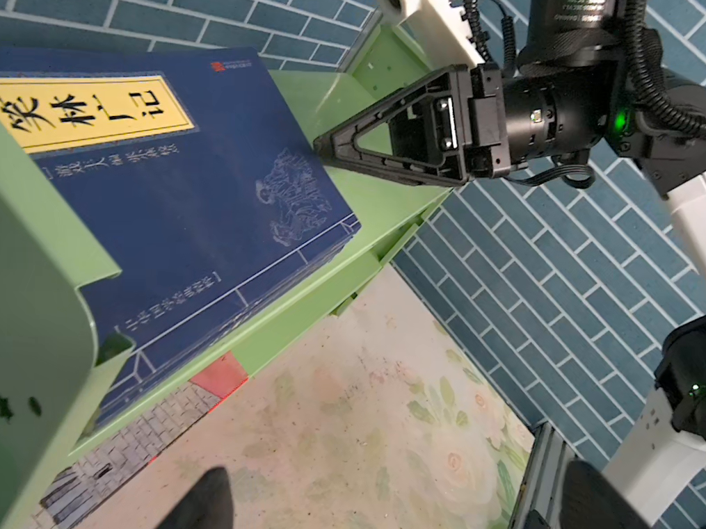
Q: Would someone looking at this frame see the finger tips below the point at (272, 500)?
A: no
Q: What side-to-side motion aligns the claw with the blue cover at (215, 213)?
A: left by 8.5 centimeters
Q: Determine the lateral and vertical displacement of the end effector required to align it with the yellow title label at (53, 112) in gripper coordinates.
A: left by 13.9 centimeters, up by 3.6 centimeters
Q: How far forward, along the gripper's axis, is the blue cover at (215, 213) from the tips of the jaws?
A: 14.5 centimeters
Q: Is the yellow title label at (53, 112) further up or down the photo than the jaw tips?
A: up
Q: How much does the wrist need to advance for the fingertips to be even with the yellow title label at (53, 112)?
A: 13.1 centimeters
